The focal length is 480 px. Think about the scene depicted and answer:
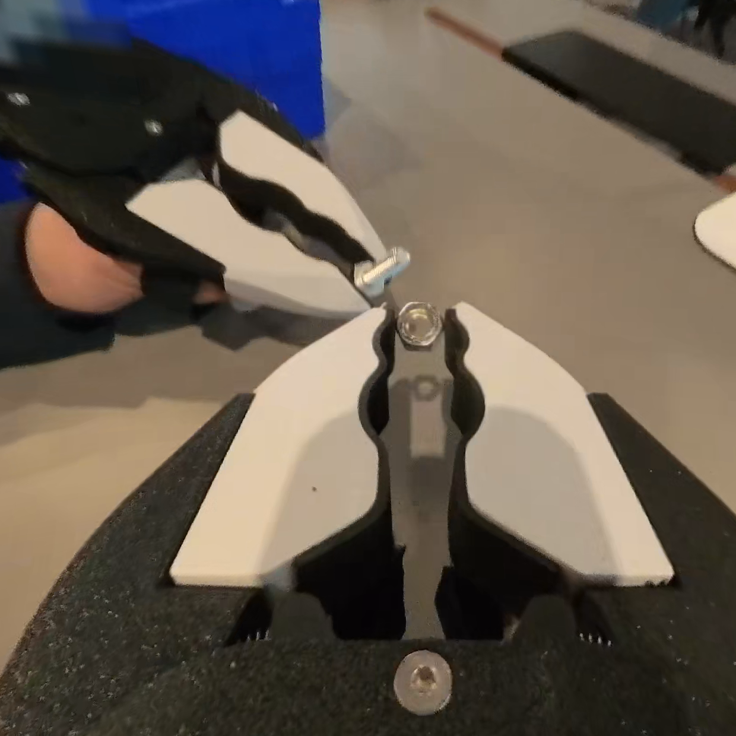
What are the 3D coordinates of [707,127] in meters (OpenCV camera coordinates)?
(0.275, -0.196, 0.344)

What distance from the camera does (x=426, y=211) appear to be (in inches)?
12.27

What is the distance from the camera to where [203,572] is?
0.220 ft

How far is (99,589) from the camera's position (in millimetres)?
67

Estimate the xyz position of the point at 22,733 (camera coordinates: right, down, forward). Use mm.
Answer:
(-34, 36, 54)

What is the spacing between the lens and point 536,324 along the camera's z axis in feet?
0.819

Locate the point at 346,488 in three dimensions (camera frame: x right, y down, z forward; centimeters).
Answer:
(-0.2, 1.8, 7.6)

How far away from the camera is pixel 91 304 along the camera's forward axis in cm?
23.7

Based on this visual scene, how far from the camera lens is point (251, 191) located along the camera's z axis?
7.89 inches

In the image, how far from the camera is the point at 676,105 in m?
0.367

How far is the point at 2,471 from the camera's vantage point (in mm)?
231

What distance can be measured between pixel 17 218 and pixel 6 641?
6.57 inches

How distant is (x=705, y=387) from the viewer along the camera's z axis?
217mm
